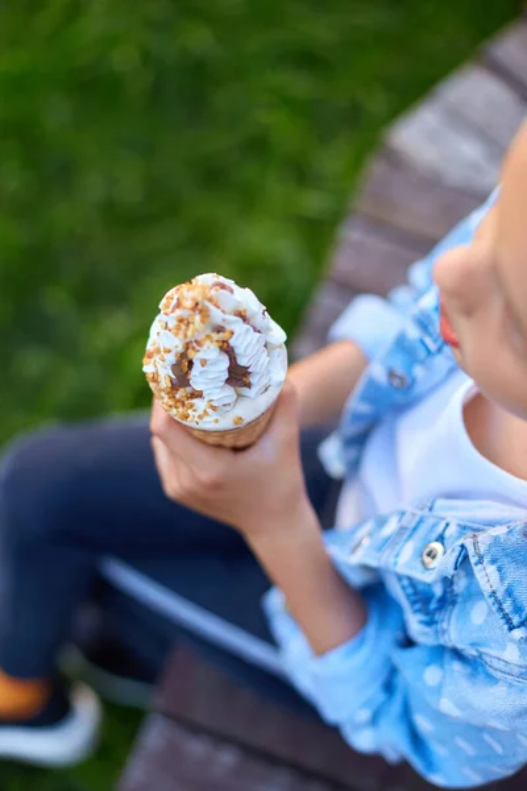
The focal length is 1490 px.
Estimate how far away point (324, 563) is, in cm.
79.5
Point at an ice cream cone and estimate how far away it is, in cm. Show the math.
Location: (216, 360)
Edges: (195, 277), (239, 447)
Size in the image = √((239 − 195)² + (447 − 277)²) = 176 px
Actual size ≈ 7.8 cm
Depth = focal length × actual size / size in the image = 1490 × 7.8 / 176 = 66.0 cm
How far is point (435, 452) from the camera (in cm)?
76.9
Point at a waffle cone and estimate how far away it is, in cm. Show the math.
Location: (236, 434)
Edges: (200, 440), (268, 425)
Size in the image = √((268 − 200)² + (440 − 425)²) = 70 px
Actual size ≈ 3.3 cm
Depth = focal length × actual size / size in the image = 1490 × 3.3 / 70 = 70.2 cm
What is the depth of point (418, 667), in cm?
74.9
